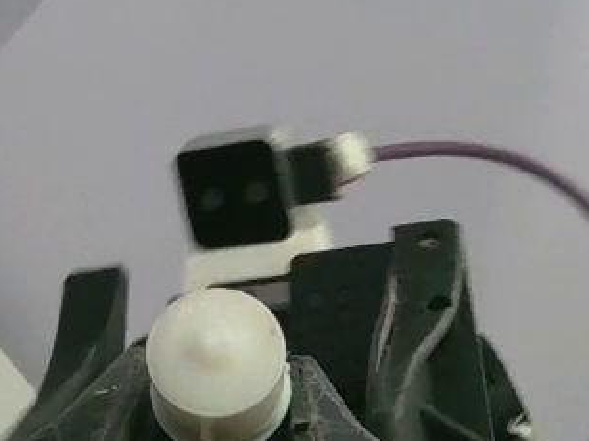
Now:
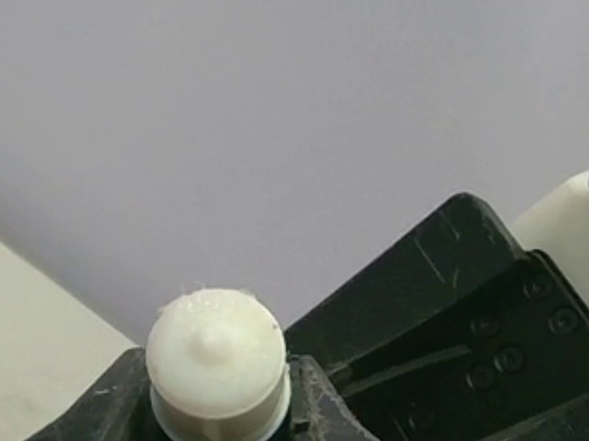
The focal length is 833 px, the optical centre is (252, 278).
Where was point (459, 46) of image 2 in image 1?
hidden
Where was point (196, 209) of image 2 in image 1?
hidden
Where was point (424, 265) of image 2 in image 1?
moved
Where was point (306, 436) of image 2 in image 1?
on the gripper
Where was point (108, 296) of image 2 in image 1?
hidden
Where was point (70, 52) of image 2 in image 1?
[90, 156]
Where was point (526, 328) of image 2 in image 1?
moved
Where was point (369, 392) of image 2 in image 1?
moved
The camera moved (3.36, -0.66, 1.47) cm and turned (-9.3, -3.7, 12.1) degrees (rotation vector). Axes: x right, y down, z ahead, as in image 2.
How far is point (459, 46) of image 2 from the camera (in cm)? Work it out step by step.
Match in image 1: hidden, so can't triangulate
Estimated depth ≈ 78.0 cm
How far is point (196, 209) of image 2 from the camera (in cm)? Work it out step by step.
Match in image 1: hidden, so can't triangulate
Estimated depth ≈ 88.3 cm
